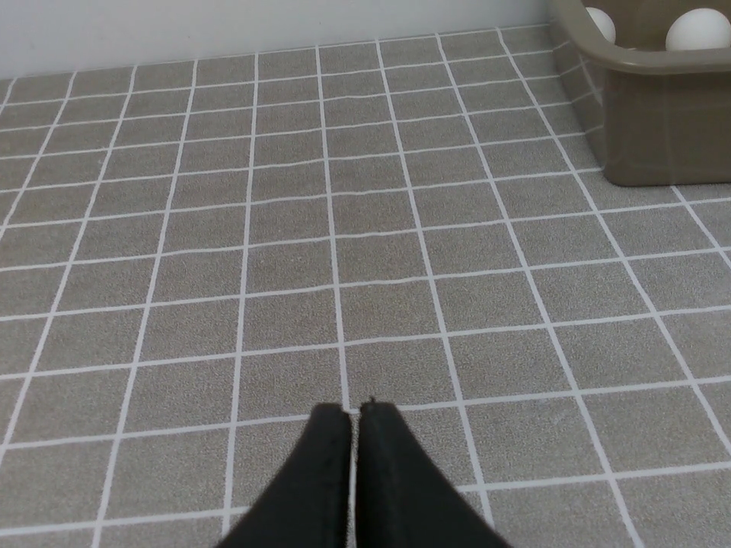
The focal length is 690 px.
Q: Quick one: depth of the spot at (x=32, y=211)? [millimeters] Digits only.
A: 405
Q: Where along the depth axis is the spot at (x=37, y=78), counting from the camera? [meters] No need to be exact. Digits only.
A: 0.54
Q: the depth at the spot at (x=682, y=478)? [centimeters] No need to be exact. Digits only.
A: 26
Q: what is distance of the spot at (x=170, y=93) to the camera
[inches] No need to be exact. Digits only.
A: 20
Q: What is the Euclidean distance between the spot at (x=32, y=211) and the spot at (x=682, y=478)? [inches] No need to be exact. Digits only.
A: 14
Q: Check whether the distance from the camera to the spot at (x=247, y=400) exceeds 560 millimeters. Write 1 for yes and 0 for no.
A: 0
